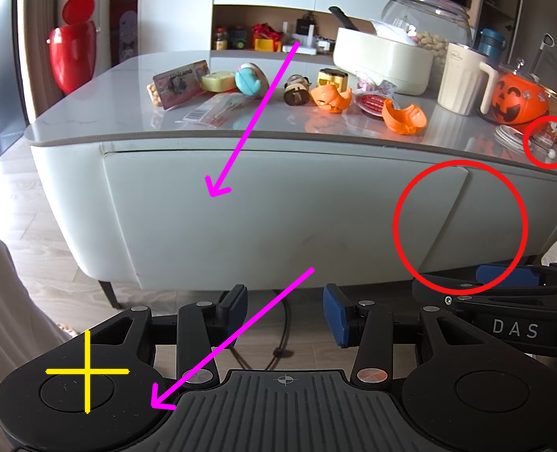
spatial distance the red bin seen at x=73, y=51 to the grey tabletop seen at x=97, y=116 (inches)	49.2
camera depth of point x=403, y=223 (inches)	14.8
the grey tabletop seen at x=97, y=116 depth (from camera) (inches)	11.8
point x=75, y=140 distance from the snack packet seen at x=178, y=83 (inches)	5.7
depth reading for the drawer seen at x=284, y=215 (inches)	14.2
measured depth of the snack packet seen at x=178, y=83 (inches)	12.8
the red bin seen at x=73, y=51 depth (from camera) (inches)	38.8
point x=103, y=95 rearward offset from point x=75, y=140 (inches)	4.2
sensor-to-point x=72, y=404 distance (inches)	1.7
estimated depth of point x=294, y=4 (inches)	52.2
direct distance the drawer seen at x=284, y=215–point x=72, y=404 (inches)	12.9
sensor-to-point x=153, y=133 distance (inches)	10.7
